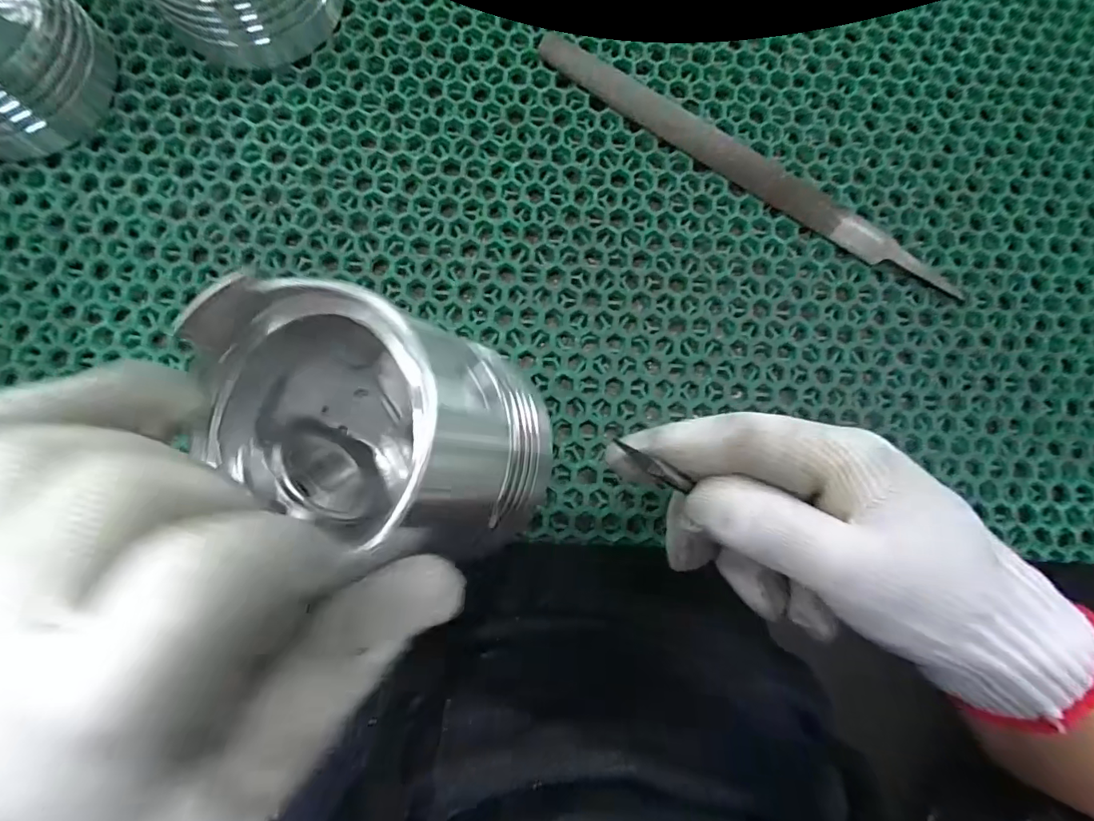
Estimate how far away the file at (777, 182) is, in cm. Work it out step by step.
Opposite edges: (539, 43), (961, 297)
True size ~ 24.4 cm
Size in the image = sqrt((961 - 539)**2 + (297 - 43)**2) = 493 px
Focal length ~ 490 px
Distance from the camera = focal length * true size / size in the image = 490 * 24.4 / 493 = 24.3 cm
